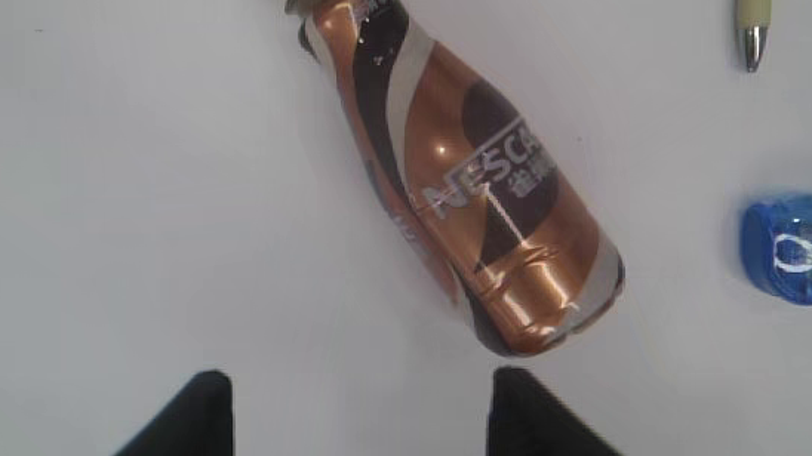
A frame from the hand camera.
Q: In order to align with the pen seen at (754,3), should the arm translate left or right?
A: Going by the photo, right.
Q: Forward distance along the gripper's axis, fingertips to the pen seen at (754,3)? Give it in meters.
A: Roughly 0.18 meters ahead of the tips.
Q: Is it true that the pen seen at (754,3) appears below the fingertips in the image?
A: No.
